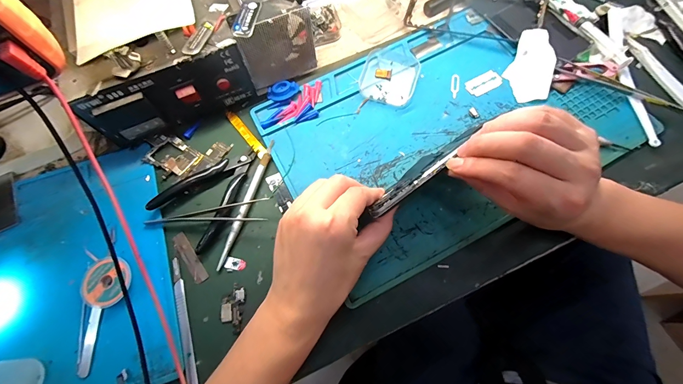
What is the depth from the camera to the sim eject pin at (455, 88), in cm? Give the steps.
Opposite edges: (456, 74), (454, 99)
Actual size across the line of sight ≈ 2.9 cm
Size in pixels = √((456 - 454)² + (99 - 74)²) = 25 px
Focal length ≈ 320 px
Distance from the camera = focal length × actual size / size in pixels = 320 × 2.9 / 25 = 37.1 cm
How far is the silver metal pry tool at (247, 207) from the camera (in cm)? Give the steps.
Opposite edges: (273, 140), (217, 271)
Actual size across the line of sight ≈ 14.6 cm
Size in pixels = √((273 - 217)² + (271 - 140)²) = 142 px
Distance from the camera = focal length × actual size / size in pixels = 320 × 14.6 / 142 = 32.9 cm
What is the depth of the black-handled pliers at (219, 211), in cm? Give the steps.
Opposite edges: (146, 209), (252, 151)
Actual size across the line of sight ≈ 12.6 cm
Size in pixels = √((252 - 146)² + (209 - 151)²) = 121 px
Distance from the camera = focal length × actual size / size in pixels = 320 × 12.6 / 121 = 33.3 cm
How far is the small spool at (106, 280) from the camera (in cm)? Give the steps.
Opposite edges: (106, 257), (105, 308)
Actual size across the line of sight ≈ 4.7 cm
Size in pixels = √((106 - 105)² + (308 - 257)²) = 51 px
Distance from the camera = focal length × actual size / size in pixels = 320 × 4.7 / 51 = 29.5 cm
